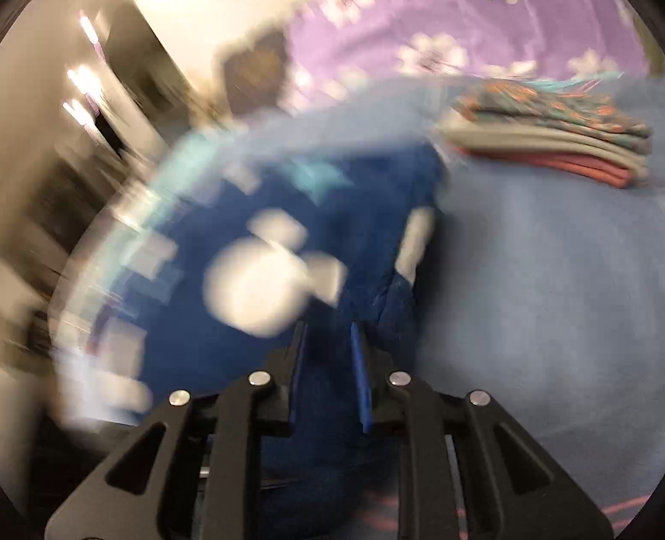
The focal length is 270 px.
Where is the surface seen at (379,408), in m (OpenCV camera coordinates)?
(0.014, 0.040, 0.068)

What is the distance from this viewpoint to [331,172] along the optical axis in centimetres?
18.4

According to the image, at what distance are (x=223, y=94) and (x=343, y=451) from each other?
1.508 m

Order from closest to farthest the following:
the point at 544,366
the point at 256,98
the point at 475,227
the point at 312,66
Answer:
the point at 544,366 < the point at 475,227 < the point at 312,66 < the point at 256,98

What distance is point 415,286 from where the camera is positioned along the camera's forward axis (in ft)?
0.499

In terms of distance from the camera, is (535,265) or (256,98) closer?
(535,265)

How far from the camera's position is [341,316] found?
12.4 cm

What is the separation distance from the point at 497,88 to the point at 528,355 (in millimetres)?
257

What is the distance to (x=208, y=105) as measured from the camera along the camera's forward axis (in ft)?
3.712

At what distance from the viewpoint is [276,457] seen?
9.6cm

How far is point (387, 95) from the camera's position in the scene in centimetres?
46.6

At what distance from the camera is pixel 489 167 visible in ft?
0.638

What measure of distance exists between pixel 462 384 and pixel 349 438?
0.194 ft

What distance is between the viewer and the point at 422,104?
0.408 meters

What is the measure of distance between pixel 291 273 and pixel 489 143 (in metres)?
0.202

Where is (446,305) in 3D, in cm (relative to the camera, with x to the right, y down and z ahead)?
(6.4, 2.0, 13.8)

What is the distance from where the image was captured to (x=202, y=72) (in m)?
1.081

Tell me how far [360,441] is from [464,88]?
22.93 inches

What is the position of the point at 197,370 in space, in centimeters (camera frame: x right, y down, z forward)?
(-7.5, 5.6, 12.6)

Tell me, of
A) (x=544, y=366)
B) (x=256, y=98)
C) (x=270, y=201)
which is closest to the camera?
(x=544, y=366)

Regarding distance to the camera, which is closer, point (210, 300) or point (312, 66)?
point (210, 300)

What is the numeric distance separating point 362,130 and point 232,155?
410mm
